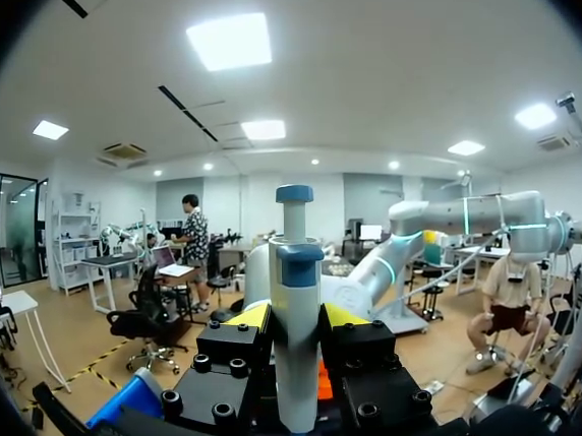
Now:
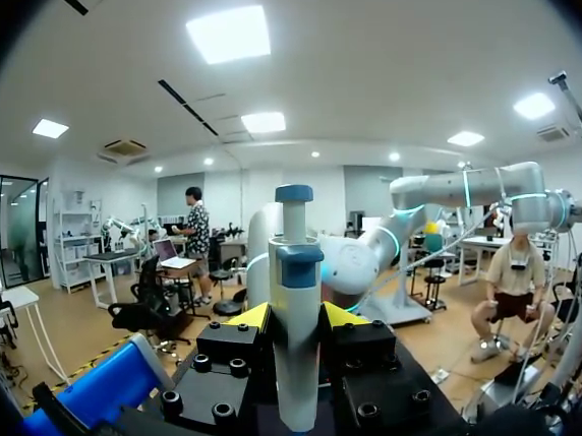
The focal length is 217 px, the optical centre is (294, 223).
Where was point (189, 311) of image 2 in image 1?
[187, 318]
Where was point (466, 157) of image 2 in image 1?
[466, 165]
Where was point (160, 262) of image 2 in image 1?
[158, 270]
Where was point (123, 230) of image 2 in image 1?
[122, 235]
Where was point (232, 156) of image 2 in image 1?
[231, 161]
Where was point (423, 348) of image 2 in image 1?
[419, 359]
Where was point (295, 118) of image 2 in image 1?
[295, 126]
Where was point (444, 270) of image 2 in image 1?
[441, 280]
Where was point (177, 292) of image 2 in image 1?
[175, 298]
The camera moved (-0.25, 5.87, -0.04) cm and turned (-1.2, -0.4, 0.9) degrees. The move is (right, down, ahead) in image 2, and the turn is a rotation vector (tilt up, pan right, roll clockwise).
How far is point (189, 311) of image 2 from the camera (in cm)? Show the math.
In image 1: (187, 318)
Lens distortion: too large to triangulate
Depth ≈ 239.7 cm
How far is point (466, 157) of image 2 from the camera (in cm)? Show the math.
In image 1: (466, 165)
Lens distortion: too large to triangulate
Depth ≈ 375.6 cm
